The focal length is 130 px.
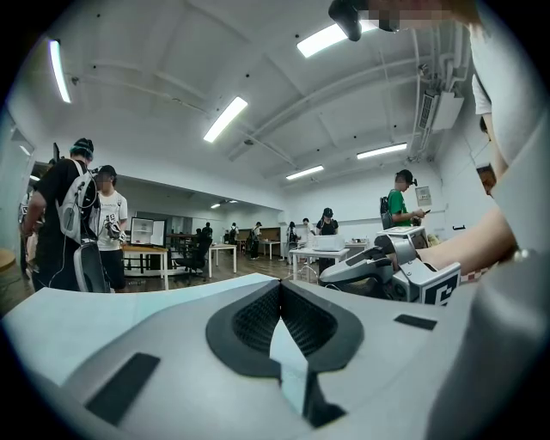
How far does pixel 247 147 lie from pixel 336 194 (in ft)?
10.68

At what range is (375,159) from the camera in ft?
10.38

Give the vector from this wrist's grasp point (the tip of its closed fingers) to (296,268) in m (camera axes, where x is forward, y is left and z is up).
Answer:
(1.987, -0.340, -0.800)

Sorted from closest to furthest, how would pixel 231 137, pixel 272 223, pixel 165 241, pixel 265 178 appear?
pixel 165 241
pixel 231 137
pixel 265 178
pixel 272 223

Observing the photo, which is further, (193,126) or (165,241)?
(193,126)

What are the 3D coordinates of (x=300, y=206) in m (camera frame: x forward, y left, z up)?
(5.050, -0.947, 0.453)

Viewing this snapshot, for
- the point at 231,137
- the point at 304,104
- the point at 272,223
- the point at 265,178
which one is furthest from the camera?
the point at 272,223

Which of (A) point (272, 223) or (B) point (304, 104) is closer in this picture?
(B) point (304, 104)

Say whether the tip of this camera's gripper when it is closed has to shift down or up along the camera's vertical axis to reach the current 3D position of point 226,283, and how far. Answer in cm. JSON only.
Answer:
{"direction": "down", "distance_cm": 30.5}

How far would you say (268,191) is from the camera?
481.8 cm

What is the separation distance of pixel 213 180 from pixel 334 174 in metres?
3.82

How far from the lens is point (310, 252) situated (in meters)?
1.94

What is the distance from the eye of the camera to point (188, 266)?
85.22 inches

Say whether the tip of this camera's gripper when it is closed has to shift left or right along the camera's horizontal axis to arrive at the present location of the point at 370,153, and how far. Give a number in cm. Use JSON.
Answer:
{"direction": "right", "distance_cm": 216.3}

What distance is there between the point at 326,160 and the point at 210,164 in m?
3.42

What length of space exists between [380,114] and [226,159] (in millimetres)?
4155

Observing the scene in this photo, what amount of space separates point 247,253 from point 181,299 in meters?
5.35

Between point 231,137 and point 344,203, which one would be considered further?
point 344,203

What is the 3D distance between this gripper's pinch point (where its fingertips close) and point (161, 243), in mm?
2225

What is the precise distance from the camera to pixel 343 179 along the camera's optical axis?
4128 millimetres

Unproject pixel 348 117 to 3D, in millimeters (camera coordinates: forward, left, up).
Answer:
(2214, -1585, 2222)

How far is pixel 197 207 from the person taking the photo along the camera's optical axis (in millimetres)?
5346

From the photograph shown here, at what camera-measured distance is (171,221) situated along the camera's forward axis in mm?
4874

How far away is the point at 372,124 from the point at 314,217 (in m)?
3.38

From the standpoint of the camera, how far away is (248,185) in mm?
4159

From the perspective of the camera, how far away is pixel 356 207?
383.4 centimetres

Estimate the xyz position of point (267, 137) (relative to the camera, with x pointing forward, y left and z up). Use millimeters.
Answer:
(2849, 208, 1943)
